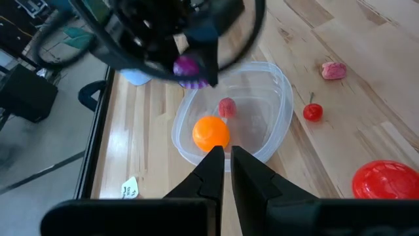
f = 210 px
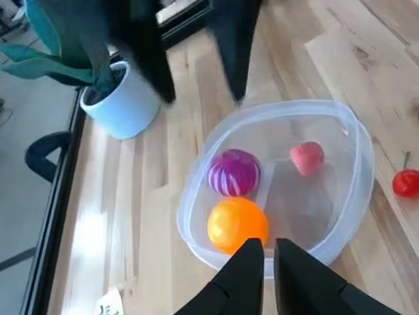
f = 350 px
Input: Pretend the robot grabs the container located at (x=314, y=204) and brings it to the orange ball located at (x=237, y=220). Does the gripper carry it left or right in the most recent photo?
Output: Left
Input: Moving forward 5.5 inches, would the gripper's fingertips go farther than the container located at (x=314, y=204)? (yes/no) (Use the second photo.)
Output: No
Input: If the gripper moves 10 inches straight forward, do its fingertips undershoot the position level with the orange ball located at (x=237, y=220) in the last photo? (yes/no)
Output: No
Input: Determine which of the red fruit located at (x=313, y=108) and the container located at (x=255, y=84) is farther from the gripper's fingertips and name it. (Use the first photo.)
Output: The container
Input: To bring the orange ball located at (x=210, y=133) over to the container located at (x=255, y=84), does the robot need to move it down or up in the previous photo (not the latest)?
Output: Up
